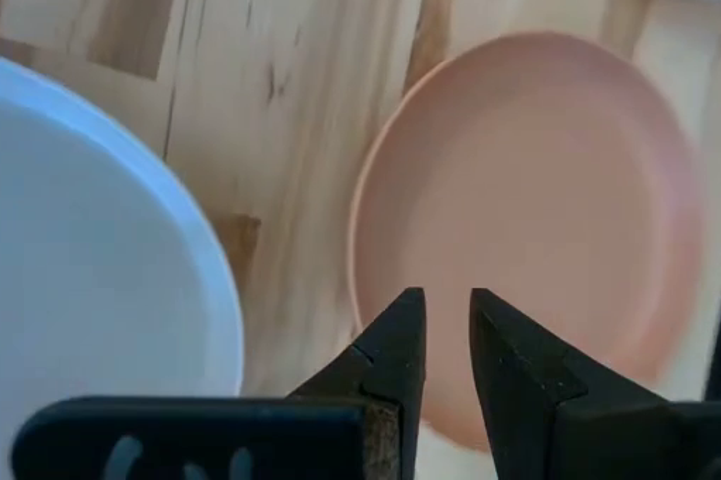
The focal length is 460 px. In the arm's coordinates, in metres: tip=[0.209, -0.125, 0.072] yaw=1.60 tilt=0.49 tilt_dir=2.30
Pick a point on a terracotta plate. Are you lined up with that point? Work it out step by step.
Terracotta plate: at (528, 196)
Spot straight below the gripper: (361, 271)
Gap right in the image ≈ 0.084 m
Gap up in the image ≈ 0.030 m
Image right, in the arm's axes = (cos(yaw), sin(yaw)) = (cos(1.60), sin(1.60)) = (-0.029, 1.000)
Image up, in the arm's axes = (-sin(yaw), cos(yaw)) = (-1.000, -0.029)
Move = gap right × image right + gap up × image up = 0.084 × (-0.029, 1.000) + 0.030 × (-1.000, -0.029) = (-0.032, 0.083) m
Goal = tip + move = (0.209, -0.125) + (-0.032, 0.083) = (0.177, -0.042) m
Distance to move = √((-0.032)² + 0.083²) = 0.089 m
Lined up (within 0.02 m)? 0.089 ≥ 0.02, so no
